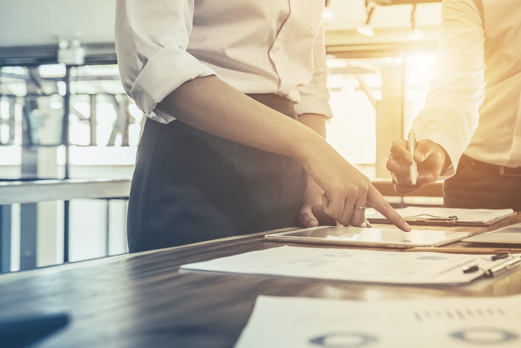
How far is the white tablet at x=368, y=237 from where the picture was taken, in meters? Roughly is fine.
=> 1.01 meters.
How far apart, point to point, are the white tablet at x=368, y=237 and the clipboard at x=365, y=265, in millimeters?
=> 188 millimeters.
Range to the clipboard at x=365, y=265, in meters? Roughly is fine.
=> 0.82 meters.
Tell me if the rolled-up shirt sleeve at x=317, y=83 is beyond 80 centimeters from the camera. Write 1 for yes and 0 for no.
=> 1
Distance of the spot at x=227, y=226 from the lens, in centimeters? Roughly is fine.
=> 113 centimeters.
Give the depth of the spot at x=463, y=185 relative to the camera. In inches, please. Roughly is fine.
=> 69 inches.
